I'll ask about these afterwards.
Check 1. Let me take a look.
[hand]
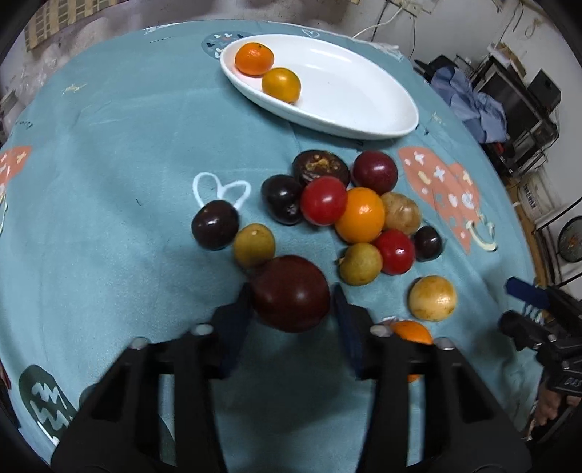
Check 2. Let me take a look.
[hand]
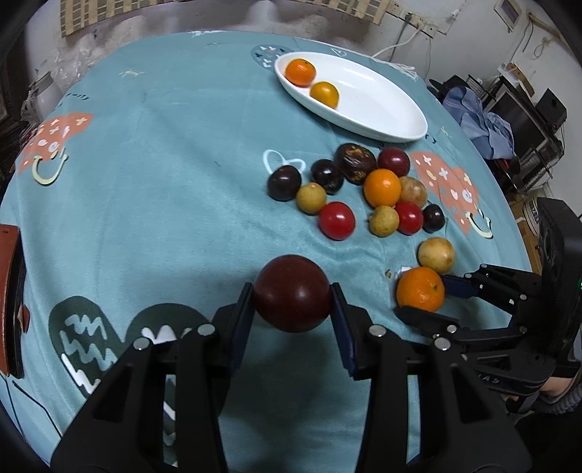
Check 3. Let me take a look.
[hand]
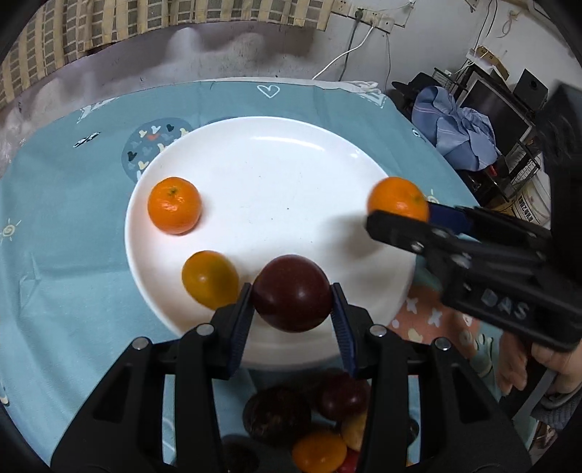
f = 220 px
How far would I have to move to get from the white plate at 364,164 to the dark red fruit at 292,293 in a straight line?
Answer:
Roughly 190 mm in a straight line.
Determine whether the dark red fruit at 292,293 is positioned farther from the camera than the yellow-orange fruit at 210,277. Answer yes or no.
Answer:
no
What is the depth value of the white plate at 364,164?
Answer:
It's roughly 236 mm from the lens.
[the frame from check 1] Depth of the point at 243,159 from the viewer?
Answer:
Looks like 166 mm.
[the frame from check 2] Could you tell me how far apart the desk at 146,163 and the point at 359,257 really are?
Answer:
Somewhere around 212 mm.
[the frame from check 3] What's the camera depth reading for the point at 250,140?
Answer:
Depth: 235 mm.
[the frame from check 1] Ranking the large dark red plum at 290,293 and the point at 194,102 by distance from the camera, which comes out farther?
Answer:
Probably the point at 194,102.
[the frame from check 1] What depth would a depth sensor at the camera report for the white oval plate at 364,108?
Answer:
It's 238 mm away.
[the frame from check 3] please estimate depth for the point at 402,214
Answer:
The point at 402,214 sits about 122 mm away.
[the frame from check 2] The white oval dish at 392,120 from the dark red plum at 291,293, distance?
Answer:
Roughly 335 mm in a straight line.
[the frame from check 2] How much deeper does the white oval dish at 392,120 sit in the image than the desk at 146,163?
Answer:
By about 132 mm.
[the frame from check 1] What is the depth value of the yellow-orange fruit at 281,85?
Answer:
Its depth is about 174 mm.
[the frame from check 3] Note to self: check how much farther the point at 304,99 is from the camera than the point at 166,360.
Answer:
Estimated 277 mm.
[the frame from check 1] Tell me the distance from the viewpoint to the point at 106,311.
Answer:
Maybe 98 mm.
